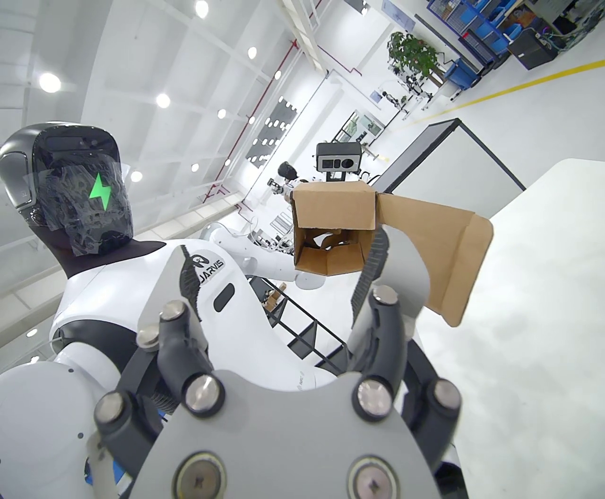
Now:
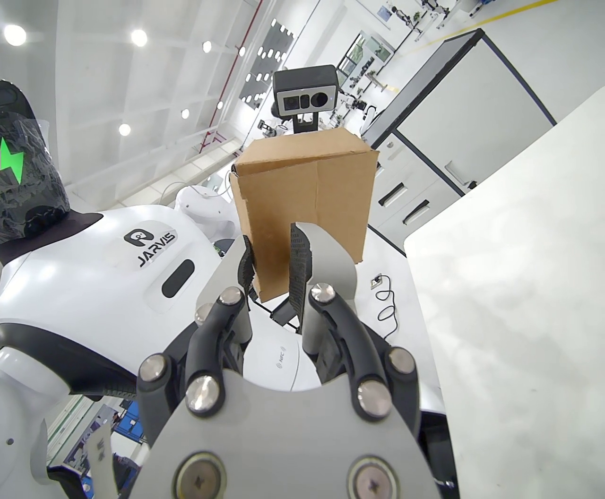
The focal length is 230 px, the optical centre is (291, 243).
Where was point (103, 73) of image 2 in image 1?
[126, 126]
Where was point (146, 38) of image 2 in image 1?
[169, 101]
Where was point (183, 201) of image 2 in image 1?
[216, 238]
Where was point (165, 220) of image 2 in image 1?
[214, 250]
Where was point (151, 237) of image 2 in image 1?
[207, 261]
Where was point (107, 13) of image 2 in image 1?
[138, 77]
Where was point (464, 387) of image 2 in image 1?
[470, 410]
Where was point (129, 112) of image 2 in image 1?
[143, 161]
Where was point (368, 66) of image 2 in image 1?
[362, 139]
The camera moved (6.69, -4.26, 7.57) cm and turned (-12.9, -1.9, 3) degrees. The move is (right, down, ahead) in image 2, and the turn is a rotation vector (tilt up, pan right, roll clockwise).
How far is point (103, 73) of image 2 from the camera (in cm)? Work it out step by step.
In image 1: (126, 126)
Lens distortion: too large to triangulate
Depth by eye ≈ 347.9 cm
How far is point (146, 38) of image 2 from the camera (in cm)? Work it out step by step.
In image 1: (169, 101)
Lens distortion: too large to triangulate
Depth by eye ≈ 374.7 cm
